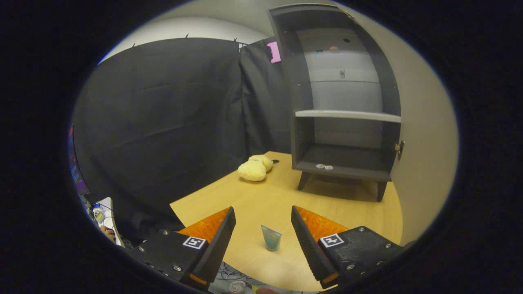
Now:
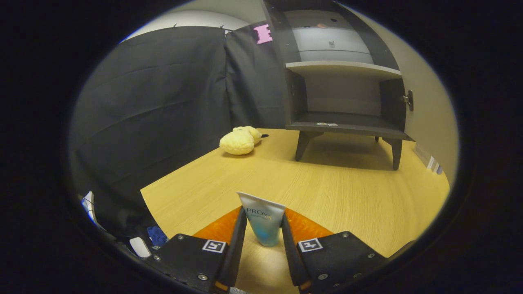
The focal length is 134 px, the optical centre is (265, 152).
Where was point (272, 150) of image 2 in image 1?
[281, 178]
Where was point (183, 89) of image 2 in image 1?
[202, 110]
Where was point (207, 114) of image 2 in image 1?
[224, 134]
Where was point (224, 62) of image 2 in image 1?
[239, 81]
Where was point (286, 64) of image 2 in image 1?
[295, 113]
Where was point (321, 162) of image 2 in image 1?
[318, 192]
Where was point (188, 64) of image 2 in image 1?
[205, 84]
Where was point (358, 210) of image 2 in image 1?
hidden
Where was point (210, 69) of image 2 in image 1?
[226, 89]
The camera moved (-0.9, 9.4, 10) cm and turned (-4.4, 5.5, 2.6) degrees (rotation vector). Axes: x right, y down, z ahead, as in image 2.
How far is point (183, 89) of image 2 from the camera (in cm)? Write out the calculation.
Same point in image 1: (202, 110)
Lens distortion: too large to triangulate
Depth ≈ 68.5 cm
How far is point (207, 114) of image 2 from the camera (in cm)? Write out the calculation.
Same point in image 1: (224, 134)
Lens distortion: too large to triangulate
Depth ≈ 87.7 cm
